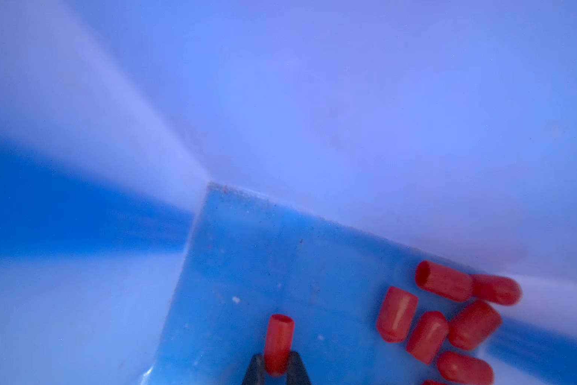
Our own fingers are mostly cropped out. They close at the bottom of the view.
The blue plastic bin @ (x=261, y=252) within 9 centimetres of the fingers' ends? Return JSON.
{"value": true}
